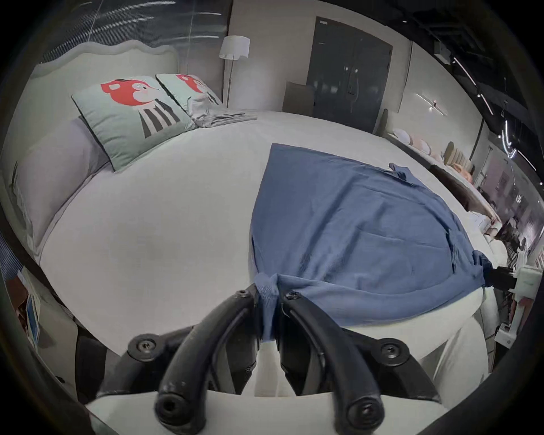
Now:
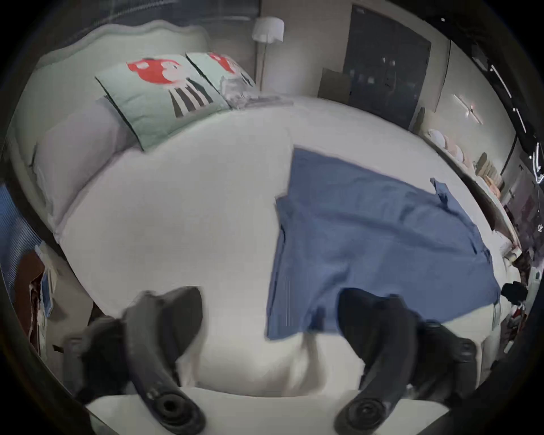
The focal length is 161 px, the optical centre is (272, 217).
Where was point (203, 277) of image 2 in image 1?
[176, 284]
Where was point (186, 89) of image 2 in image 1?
[155, 109]
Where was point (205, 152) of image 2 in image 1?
[173, 169]
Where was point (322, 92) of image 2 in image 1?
[286, 106]
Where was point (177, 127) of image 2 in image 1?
[146, 147]
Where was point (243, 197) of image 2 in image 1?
[210, 206]
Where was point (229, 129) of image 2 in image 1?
[196, 146]
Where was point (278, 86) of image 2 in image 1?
[244, 104]
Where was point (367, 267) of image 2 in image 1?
[338, 257]
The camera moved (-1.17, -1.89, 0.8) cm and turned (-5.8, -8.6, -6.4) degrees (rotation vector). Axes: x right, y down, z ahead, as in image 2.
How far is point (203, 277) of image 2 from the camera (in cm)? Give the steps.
In image 1: (176, 284)
Lens distortion: too large to triangulate
Depth by eye ~ 15.1 cm
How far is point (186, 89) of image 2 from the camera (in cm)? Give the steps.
In image 1: (155, 109)
Lens distortion: too large to triangulate
Depth by eye ~ 35.8 cm
